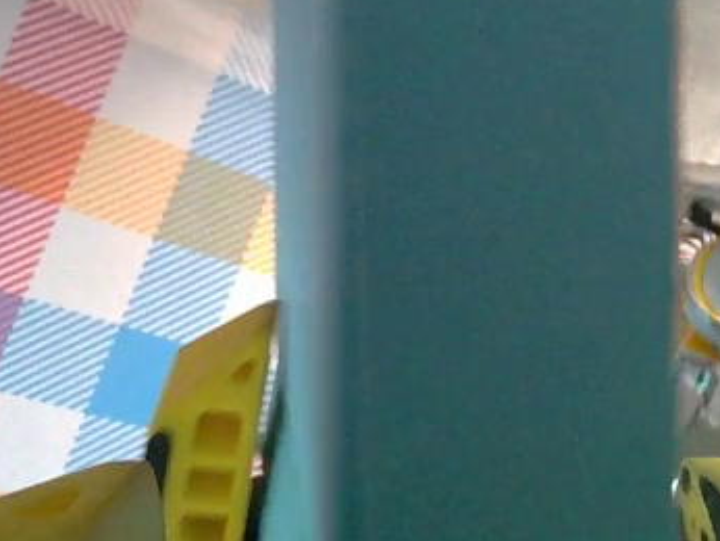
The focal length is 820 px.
closer one (pixel (50, 431), the box at (477, 215)): the box at (477, 215)
pixel (90, 279) z distance from camera: 76.7 centimeters
range to pixel (140, 385): 80.0 centimeters
pixel (171, 271)/pixel (13, 527) farther from lens: pixel (171, 271)
true distance pixel (221, 304) to pixel (269, 252): 6.8 centimeters
camera range to pixel (269, 252): 81.5 centimeters
